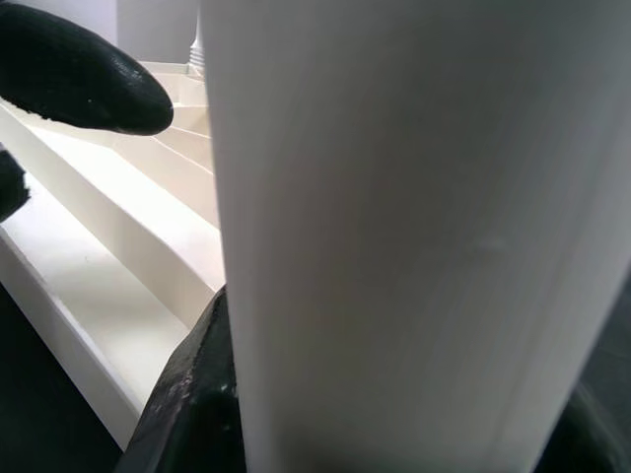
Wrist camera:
Input: How far does the camera sit from point column 215, row 412? (Unit: centimetres)
Output: 5.8 centimetres
Input: For this image, determine the depth of point column 596, row 93. (Unit: centimetres)
Output: 4.3 centimetres
Input: How far off is point column 491, row 101 from whoever took this picture? (Unit: centimetres)
Output: 4.2 centimetres
Input: What's the z-distance of point column 539, row 260 from the camera? (Unit: centimetres)
Output: 5.0 centimetres
Input: Please report the distance between the lens and point column 151, row 290. (Unit: centimetres)
Output: 18.0 centimetres
